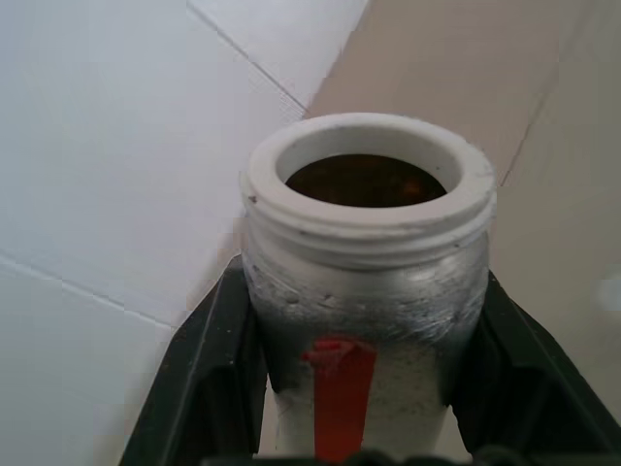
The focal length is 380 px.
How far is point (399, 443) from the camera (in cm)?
7.5
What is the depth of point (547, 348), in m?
0.062
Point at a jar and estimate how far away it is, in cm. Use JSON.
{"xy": [391, 279], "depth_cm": 5.4}
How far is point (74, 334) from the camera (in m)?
0.524
